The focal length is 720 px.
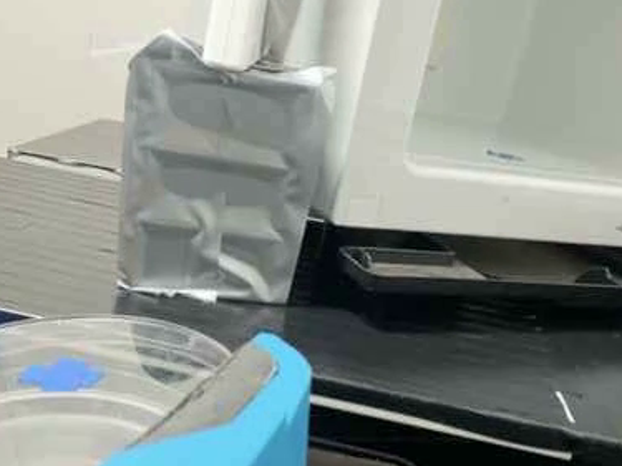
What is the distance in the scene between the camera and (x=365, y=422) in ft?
0.99

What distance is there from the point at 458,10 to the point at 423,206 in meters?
0.33

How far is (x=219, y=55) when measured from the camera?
32.8cm

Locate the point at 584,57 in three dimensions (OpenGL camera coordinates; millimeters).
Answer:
(226, 145, -631)

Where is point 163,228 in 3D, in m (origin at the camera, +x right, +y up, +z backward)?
(-0.072, 0.002, -0.349)

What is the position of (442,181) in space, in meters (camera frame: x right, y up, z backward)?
(0.070, 0.027, -0.393)

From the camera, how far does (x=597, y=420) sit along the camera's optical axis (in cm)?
30.5

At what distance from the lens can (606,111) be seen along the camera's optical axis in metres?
0.60

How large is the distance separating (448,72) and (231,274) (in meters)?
0.39

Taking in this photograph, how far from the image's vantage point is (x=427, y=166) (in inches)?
15.40

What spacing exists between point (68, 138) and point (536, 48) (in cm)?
43.8

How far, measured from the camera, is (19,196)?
480 millimetres

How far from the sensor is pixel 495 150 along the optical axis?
0.52m

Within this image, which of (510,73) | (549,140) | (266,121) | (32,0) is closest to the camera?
(266,121)

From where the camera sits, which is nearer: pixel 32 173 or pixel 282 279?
pixel 282 279

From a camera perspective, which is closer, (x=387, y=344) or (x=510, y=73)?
(x=387, y=344)

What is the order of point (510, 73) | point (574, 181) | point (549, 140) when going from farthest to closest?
1. point (510, 73)
2. point (549, 140)
3. point (574, 181)

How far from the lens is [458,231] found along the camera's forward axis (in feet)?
1.33

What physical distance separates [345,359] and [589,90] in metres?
0.40

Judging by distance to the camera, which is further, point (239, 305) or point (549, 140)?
point (549, 140)

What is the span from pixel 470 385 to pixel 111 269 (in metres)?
0.20

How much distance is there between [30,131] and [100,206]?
78.1cm

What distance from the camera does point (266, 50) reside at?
418 millimetres
